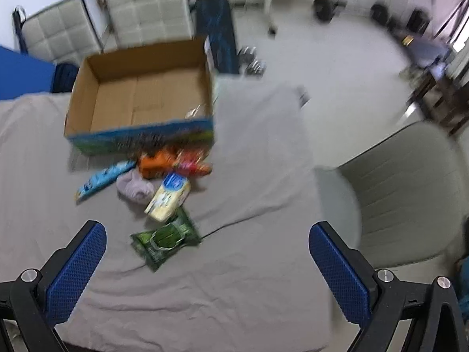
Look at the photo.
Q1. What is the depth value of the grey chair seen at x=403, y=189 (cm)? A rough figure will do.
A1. Its depth is about 51 cm.

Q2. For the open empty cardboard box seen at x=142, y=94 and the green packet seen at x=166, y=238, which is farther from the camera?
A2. The open empty cardboard box, I'd say.

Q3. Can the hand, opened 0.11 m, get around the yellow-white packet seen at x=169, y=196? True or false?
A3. true

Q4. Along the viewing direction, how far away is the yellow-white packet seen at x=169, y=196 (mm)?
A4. 435 mm from the camera.

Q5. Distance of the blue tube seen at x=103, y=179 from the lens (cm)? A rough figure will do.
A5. Roughly 50 cm.

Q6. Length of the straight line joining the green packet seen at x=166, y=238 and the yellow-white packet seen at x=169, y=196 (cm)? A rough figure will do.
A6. That's roughly 8 cm.

